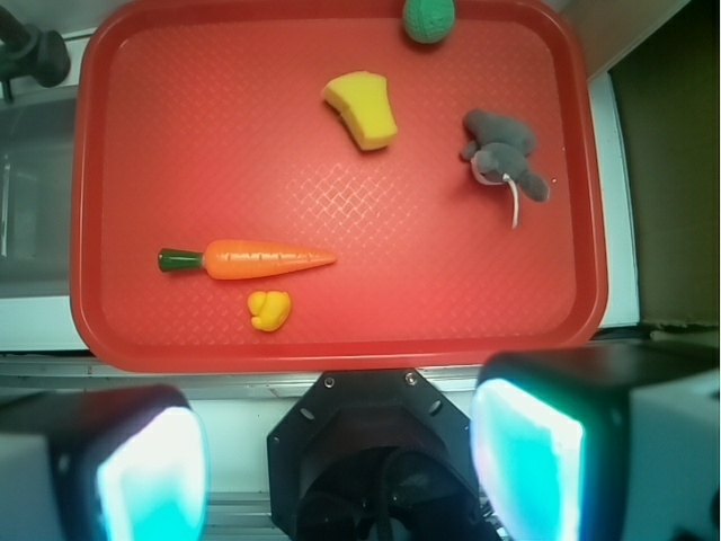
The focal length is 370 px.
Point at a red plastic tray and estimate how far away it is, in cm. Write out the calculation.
Pixel: (339, 337)
Endpoints: (73, 186), (598, 186)
Size in pixels = 598 − 73 = 525 px
Physical size ≈ 42.0 cm
Depth = focal length × physical size ÷ size in pixels = 370 × 42.0 ÷ 525 = 29.6 cm
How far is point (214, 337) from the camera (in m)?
0.29
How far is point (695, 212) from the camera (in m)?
0.25
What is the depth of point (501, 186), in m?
0.30
